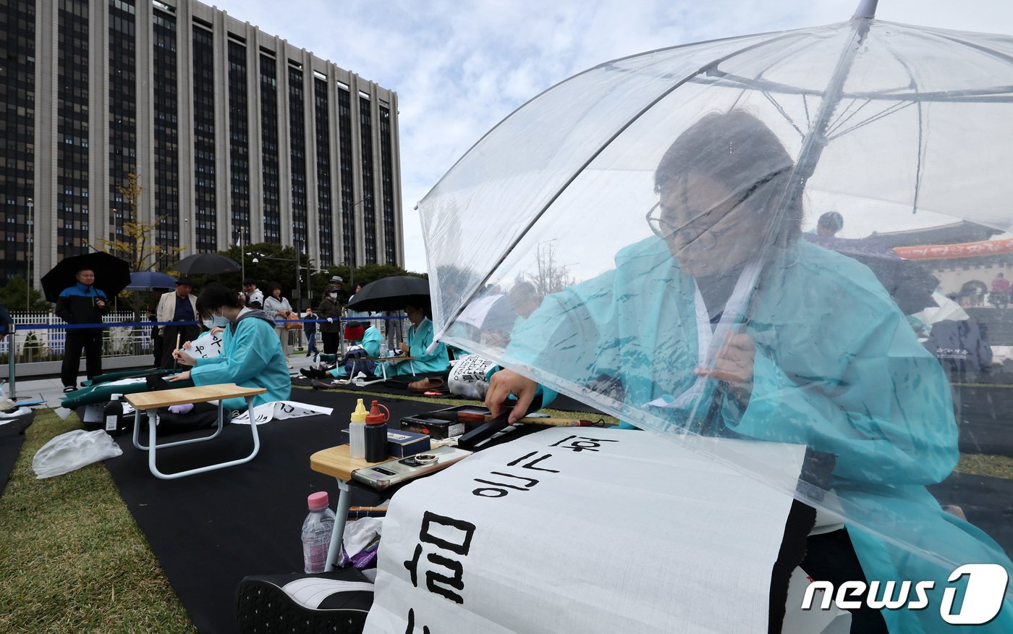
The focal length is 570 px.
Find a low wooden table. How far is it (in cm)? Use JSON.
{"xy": [190, 398], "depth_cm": 265.4}
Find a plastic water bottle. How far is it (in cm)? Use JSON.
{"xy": [317, 532], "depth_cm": 160.8}
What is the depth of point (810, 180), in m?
0.937
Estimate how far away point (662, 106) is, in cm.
113.1
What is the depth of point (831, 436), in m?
0.861
